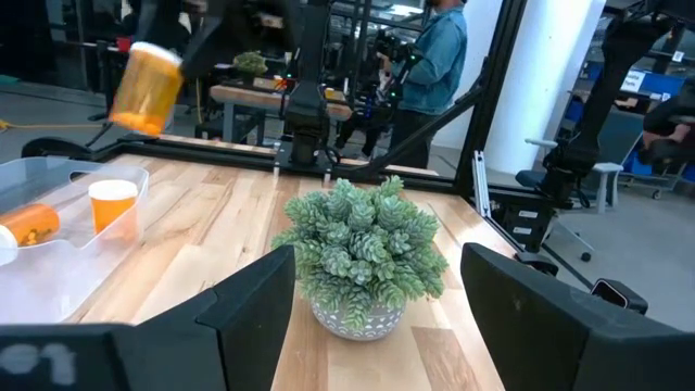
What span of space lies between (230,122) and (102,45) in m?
2.76

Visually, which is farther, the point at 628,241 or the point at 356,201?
the point at 628,241

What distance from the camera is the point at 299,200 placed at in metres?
0.33

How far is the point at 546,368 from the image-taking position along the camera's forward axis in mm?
67

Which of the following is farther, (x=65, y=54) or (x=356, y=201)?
(x=65, y=54)

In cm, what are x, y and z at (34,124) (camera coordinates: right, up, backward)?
(-270.1, 64.1, -297.1)

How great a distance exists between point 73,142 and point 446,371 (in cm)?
67.1

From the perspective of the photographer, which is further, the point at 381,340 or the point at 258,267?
the point at 381,340

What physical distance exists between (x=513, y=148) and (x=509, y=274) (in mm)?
3675

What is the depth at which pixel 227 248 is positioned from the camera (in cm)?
43.8

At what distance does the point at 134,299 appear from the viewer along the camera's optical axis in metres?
0.33

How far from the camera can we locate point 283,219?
0.54m

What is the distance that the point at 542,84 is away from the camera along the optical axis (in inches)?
124.44

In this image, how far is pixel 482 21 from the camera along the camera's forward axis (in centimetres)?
312.4

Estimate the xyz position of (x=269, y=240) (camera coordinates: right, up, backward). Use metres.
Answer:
(-0.108, -0.055, -0.473)

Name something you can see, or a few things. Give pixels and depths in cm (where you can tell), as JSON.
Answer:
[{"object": "person", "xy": [437, 54]}, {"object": "orange pill bottle", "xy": [146, 88], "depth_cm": 27.3}]

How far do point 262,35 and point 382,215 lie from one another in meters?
0.20

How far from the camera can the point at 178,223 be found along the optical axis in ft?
1.57
